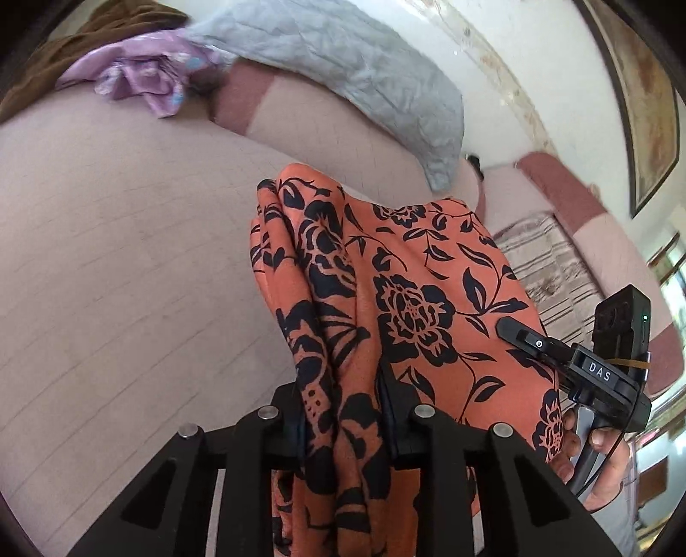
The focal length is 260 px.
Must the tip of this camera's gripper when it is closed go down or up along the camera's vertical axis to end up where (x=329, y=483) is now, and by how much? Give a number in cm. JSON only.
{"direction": "down", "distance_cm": 2.9}

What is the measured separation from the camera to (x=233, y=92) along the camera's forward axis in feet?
1.243

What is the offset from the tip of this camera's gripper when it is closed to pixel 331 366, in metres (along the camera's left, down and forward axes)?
(0.004, -0.007, -0.034)

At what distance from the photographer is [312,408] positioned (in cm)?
8.4

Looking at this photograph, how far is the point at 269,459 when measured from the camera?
0.068 m

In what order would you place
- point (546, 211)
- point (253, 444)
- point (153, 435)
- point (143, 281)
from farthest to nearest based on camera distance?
point (546, 211), point (143, 281), point (153, 435), point (253, 444)

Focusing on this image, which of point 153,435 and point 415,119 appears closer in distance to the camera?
point 153,435

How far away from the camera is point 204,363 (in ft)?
0.614

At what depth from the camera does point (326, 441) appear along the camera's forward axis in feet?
0.257

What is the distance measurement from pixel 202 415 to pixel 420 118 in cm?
60.6

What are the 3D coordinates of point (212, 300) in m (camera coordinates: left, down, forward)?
(0.120, 0.007, 0.220)

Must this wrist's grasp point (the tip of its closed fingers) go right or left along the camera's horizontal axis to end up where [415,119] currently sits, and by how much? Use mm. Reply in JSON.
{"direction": "right", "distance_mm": 151}

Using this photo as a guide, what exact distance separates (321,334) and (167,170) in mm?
315

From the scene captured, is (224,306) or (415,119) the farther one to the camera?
(415,119)

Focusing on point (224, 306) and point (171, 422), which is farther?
point (224, 306)

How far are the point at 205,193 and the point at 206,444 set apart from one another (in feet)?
0.982

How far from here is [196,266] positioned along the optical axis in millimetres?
224

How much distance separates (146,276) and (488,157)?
1107mm

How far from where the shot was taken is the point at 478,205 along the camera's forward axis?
71.8 cm

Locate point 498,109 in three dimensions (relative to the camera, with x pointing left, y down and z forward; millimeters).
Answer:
(-557, -660, 642)

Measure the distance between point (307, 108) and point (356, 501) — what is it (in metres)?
0.580

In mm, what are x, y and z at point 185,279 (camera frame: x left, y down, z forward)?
(146, -12, 211)

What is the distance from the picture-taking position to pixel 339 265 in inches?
4.51

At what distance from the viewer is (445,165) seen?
547mm

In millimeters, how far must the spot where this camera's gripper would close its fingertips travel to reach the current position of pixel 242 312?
140

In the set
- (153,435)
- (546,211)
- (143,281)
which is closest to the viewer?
(153,435)

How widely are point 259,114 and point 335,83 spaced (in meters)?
0.164
